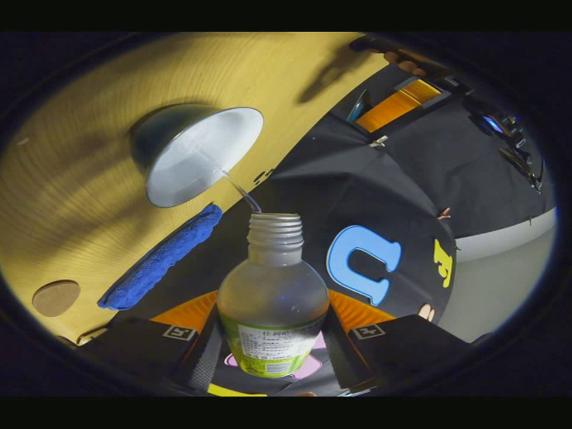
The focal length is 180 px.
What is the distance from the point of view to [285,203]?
22.41 inches

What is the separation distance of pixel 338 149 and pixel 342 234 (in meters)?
0.35

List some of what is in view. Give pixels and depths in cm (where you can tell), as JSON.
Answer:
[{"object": "coaster", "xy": [56, 298]}, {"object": "teacup", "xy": [199, 156]}, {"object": "water bottle", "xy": [273, 298]}, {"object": "towel", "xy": [160, 258], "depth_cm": 21.3}]

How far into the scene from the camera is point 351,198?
592mm

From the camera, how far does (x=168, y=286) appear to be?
1.141 feet

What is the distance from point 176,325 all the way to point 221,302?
0.112 ft

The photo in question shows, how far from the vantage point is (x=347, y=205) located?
0.58 meters

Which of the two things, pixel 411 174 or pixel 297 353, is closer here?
pixel 297 353

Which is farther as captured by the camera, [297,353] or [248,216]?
[248,216]

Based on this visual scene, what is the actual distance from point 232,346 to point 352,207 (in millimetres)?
570

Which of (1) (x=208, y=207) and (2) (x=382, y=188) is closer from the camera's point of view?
(1) (x=208, y=207)

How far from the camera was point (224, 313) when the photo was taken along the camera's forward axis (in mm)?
85

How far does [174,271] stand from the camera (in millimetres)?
373

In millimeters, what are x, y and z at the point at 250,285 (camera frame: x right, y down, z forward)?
(-18, 42, 87)

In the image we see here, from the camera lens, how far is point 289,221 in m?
0.10

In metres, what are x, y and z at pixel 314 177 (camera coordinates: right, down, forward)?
(0.100, -0.146, 0.615)

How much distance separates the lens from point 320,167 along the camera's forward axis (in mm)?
616

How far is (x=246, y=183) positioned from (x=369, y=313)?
0.42m
